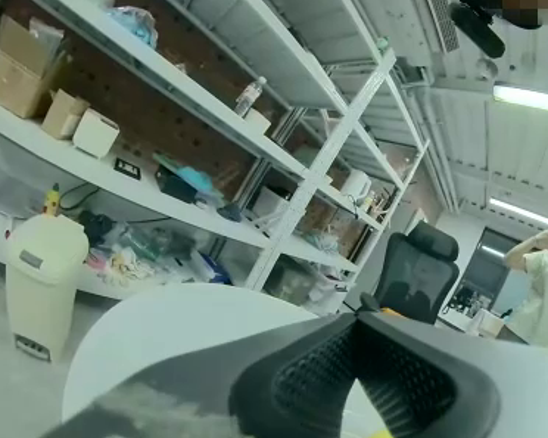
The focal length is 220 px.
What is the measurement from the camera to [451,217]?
3.737 m

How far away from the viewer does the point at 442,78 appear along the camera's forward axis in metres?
1.549

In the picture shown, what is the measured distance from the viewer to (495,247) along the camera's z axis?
3.012 meters

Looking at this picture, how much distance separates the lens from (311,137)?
1.677m

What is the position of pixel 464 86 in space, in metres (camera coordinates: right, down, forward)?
(1.723, -1.284, 1.357)

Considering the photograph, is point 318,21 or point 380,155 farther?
point 380,155

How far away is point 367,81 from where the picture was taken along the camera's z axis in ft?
3.382

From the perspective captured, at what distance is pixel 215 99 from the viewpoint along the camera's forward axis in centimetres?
76.9

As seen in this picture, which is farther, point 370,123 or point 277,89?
point 370,123

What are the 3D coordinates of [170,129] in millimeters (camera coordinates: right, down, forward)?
(-629, -503, 1268)

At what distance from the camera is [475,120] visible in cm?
171.6

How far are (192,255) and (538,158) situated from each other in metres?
3.597

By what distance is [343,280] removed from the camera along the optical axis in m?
1.692

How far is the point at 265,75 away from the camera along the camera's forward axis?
1.241 meters

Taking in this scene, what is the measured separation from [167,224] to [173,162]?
16.53 inches

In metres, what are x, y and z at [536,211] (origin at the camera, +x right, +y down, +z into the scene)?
(3.667, -0.011, 1.736)

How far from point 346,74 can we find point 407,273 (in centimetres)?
144.8

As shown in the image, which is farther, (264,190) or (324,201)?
(324,201)

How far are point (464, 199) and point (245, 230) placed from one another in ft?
15.095

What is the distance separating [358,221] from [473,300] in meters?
3.268

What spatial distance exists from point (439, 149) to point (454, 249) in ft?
6.419
